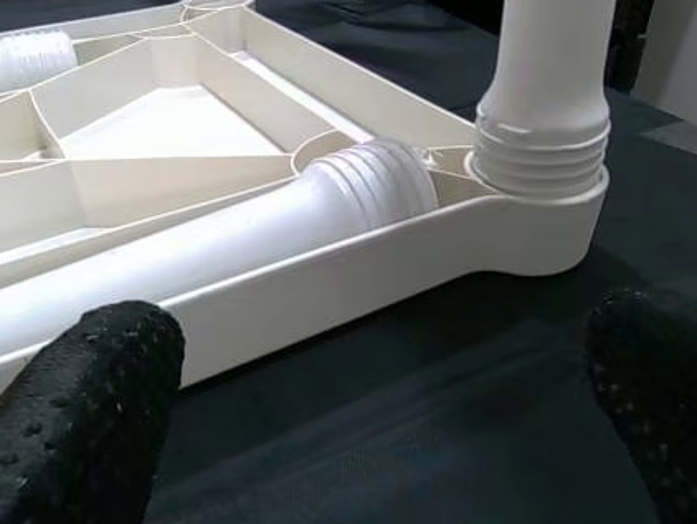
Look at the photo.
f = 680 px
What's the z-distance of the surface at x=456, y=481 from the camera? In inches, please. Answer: 7.3 inches
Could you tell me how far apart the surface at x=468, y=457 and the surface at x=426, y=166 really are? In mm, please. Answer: 114 millimetres
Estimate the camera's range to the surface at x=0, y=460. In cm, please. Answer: 6.1 centimetres
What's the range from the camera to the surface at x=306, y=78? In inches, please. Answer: 15.9 inches
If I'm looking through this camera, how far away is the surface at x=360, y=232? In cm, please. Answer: 22.1 centimetres
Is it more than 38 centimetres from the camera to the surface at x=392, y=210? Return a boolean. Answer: false
